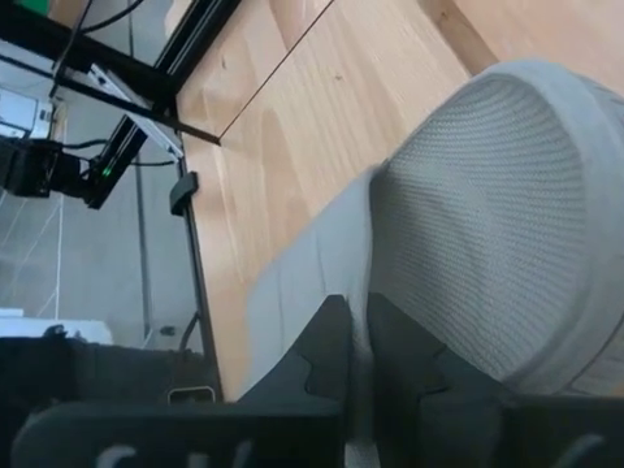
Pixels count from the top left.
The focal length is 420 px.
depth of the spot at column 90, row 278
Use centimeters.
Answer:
343.4 centimeters
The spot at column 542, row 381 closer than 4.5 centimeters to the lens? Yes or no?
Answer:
No
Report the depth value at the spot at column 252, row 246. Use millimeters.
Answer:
329 millimeters
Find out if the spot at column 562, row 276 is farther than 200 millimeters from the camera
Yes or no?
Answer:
No
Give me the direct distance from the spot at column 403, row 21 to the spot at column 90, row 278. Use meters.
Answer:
3.719 meters
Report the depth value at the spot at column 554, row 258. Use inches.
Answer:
3.7 inches
